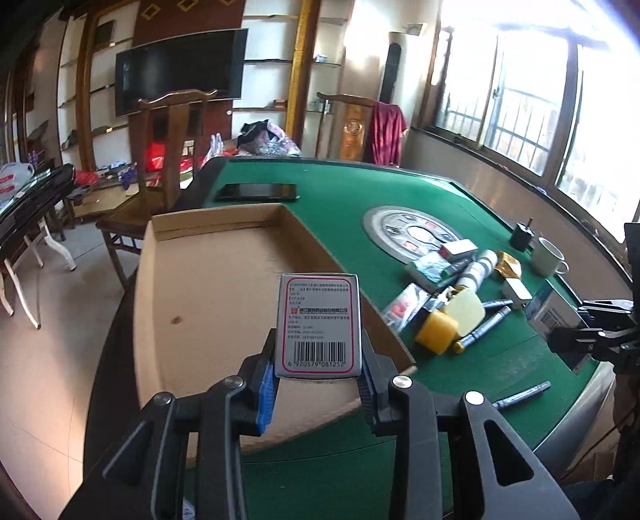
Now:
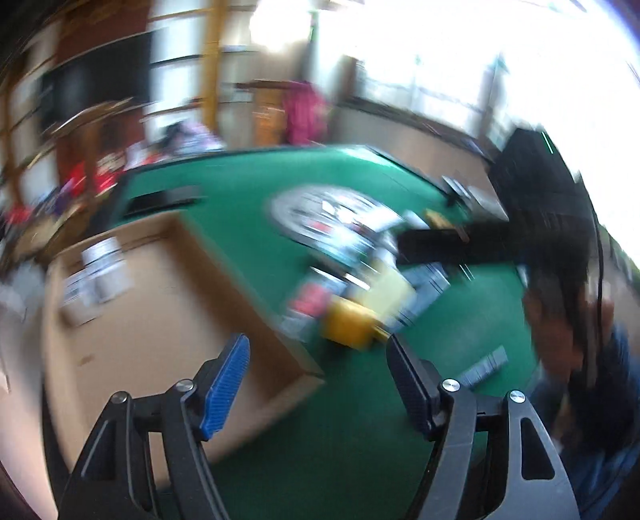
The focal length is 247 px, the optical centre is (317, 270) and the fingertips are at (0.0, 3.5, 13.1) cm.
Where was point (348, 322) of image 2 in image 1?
[440, 330]
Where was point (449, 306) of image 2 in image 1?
[510, 333]
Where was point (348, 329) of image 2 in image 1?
[439, 335]
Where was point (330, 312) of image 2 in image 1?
[422, 320]
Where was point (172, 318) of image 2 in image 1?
[274, 301]
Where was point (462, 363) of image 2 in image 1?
[514, 387]
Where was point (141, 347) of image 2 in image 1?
[239, 321]
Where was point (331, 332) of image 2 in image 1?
[423, 337]
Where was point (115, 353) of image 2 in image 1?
[208, 322]
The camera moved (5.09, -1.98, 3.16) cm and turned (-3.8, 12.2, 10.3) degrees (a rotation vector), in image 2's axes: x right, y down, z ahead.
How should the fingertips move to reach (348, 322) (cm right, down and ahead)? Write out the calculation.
Same point in image 1: (440, 330)
Lens distortion: too large to triangulate
Estimated depth ~ 20.2 cm
Right of the camera ~ 2.6 cm
Down from the camera ~ 4.4 cm
From the fingertips = (right, down, depth) - fingertips = (2.6, 4.4, 20.2) - (0.0, 3.5, 13.1) = (2.6, 0.9, 7.1) cm
Is that point where the fingertips would close? no
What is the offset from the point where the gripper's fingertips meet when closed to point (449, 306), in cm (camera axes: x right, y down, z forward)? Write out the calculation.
Same point in image 1: (510, 333)
Lens distortion: too large to triangulate
Estimated depth ~ 28.2 cm
Right of the camera ~ 16.8 cm
Down from the camera ~ 4.6 cm
From the fingertips = (right, down, depth) - fingertips = (16.8, 4.6, 28.2) - (0.0, 3.5, 13.1) = (16.8, 1.1, 15.1) cm
Is that point where the fingertips would close? no
